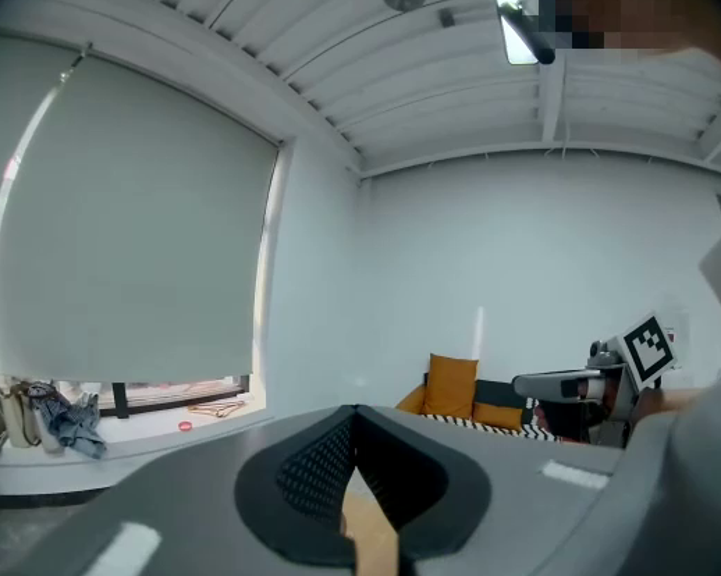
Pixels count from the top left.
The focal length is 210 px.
camera-to-spot at column 440, row 180 distance (meters): 2.00
camera range to the spot at column 547, row 336 (meters): 1.34
range to the spot at column 265, row 405 (meters): 1.32
dist the spot at column 272, row 320 to the spot at column 195, row 148 (meters): 1.34
how much farther the spot at column 195, row 148 is than the spot at column 195, row 427 (meters): 0.18
